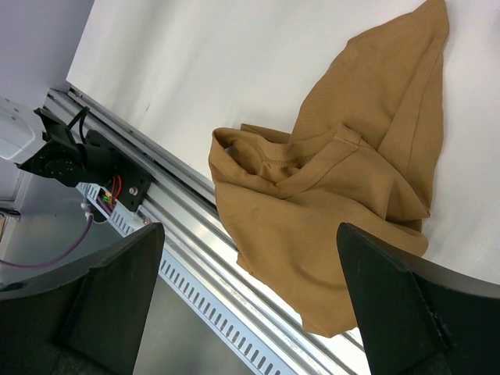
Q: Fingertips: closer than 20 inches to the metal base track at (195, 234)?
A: yes
